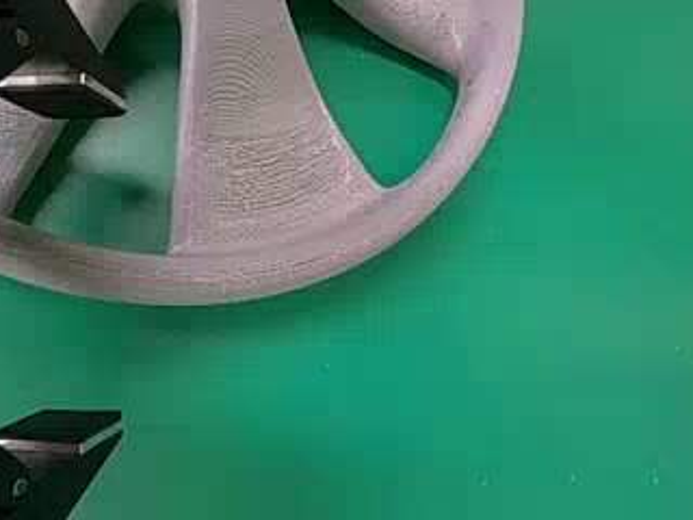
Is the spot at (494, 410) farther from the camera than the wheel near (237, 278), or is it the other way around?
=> the spot at (494, 410)
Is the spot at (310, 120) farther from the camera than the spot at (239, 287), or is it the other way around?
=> the spot at (310, 120)
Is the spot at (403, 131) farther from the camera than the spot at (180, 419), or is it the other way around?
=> the spot at (403, 131)
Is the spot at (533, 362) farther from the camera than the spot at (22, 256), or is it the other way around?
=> the spot at (533, 362)
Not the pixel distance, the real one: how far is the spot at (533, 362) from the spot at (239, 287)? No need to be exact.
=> around 0.17 m
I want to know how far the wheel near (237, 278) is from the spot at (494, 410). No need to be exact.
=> around 0.15 m
